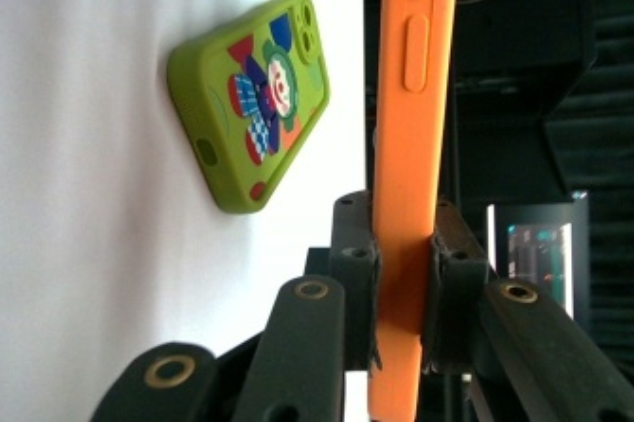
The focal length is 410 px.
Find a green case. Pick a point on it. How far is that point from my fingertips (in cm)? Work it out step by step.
Where the fingertips would meet: at (382, 219), depth ~ 11.2 cm
Green case: at (245, 72), depth ~ 18.2 cm
Forward = object depth - fingertip depth = 18.2 - 11.2 = 7.0 cm
Right of the fingertips ~ -5.5 cm
Down from the fingertips ~ -6.1 cm
Total distance = sqrt(forward**2 + right**2 + down**2) = sqrt(7.0**2 + (-5.5)**2 + (-6.1)**2) = 10.8 cm
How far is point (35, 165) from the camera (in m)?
0.102
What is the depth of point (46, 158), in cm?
10.5
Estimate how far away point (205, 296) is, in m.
0.167
